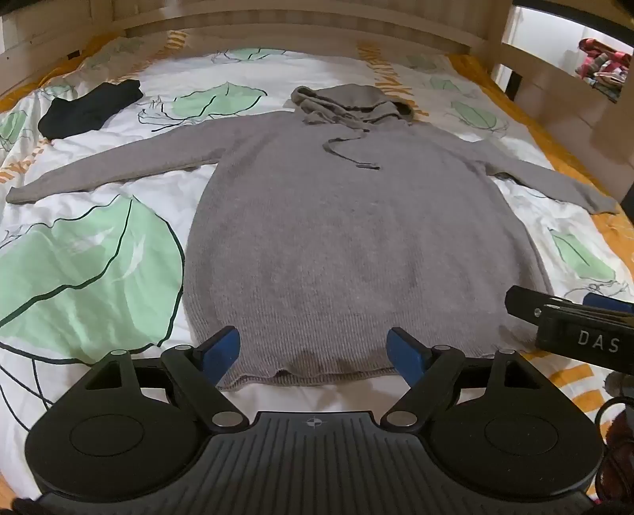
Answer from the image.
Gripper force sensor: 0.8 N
Query: Quick one: how much further out is point column 244, row 205 than point column 480, row 340? [cm]
Result: About 8 cm.
Query: Please verify whether the lens is less than 12 cm from the duvet @ column 92, row 269. (Y/N)
Result: N.
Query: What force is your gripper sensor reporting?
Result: It reads 0.8 N.
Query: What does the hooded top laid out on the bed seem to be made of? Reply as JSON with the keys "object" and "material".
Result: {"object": "hooded top", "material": "knitted fabric"}
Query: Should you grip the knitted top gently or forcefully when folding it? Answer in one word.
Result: Gently
Query: Camera-to-folded black garment @ column 90, row 108 range? [cm]
Result: About 44 cm.
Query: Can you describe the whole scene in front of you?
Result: A grey hooded top is spread out with its sleeves extended on a bed with white, green and orange leaf-patterned bedding. A small piece of black fabric lies near the top left, and a pale rail runs along the far side of the bed. My black gripper with blue-tipped fingers is at the bottom of the view.
Query: Find out if the grey knitted hoodie @ column 357, row 237 is farther than 60 cm from the camera
(Y/N)
Result: N.
